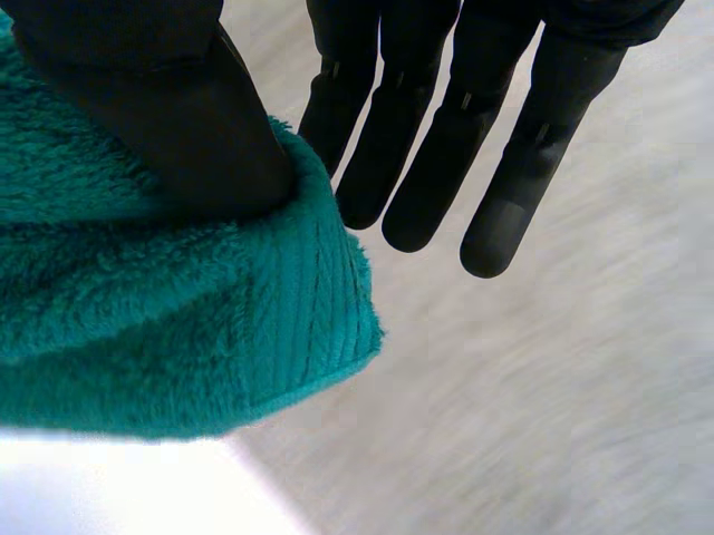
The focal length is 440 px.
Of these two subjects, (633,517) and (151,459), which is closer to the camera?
(151,459)

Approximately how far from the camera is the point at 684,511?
0.546 m

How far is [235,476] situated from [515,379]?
0.368 meters

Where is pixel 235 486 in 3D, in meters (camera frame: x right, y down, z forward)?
(-0.139, 0.265, 0.519)

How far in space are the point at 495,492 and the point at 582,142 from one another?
45.8 cm

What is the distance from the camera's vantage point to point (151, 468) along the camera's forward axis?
0.422 meters

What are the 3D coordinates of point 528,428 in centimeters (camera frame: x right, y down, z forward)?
(22.2, 20.9, 55.5)

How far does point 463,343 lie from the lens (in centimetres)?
55.8

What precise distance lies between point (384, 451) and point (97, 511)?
1.071ft

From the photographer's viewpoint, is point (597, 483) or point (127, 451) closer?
point (127, 451)

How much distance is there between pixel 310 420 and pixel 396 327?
0.165 metres

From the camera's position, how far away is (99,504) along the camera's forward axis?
362 mm

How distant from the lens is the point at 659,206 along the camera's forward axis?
0.544 m

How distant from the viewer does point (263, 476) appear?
1.877 ft

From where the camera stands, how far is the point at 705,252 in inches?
21.34

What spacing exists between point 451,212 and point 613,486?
1.323ft

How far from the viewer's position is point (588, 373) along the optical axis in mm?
551

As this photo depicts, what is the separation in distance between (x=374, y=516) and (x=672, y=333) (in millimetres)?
443

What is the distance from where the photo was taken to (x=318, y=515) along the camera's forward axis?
1.870 feet

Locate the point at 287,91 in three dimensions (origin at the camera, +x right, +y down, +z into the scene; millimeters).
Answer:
(-85, -221, 563)
